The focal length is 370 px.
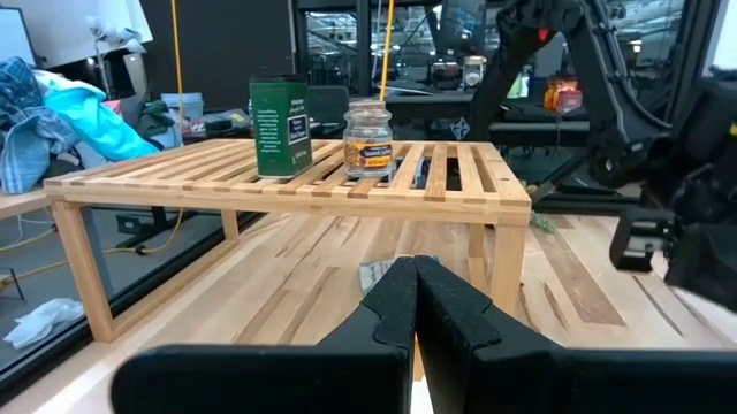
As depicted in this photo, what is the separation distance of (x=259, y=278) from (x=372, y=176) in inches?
10.04

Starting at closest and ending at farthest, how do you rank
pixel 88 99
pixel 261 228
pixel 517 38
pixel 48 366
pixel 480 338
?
pixel 480 338 < pixel 48 366 < pixel 517 38 < pixel 261 228 < pixel 88 99

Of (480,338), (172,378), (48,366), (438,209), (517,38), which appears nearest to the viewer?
(172,378)

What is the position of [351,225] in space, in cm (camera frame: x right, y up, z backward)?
(-3.4, -2.5, -64.3)

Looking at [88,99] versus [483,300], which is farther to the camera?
[88,99]

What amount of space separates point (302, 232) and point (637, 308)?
18.28 inches

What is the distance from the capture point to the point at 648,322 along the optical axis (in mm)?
386

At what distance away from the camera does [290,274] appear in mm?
490

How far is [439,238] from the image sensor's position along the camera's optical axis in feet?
1.94

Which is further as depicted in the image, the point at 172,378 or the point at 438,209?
the point at 438,209

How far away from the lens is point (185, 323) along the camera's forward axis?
39.1cm

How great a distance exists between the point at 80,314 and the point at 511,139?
0.99m

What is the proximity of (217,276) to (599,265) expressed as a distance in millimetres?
515

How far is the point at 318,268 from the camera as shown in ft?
1.65

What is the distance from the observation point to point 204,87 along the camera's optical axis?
367.8cm

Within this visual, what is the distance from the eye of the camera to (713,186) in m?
0.29

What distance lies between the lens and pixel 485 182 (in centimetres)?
31.3

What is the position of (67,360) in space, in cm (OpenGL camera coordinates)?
(-28.5, -14.0, -34.6)

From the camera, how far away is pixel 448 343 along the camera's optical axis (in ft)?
0.22

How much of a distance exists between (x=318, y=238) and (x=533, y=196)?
1.323 feet

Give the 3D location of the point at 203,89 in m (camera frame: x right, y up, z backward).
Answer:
(-1.672, 1.217, -3.681)

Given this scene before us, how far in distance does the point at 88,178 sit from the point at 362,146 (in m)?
0.24

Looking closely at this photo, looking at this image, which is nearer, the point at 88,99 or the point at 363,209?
the point at 363,209
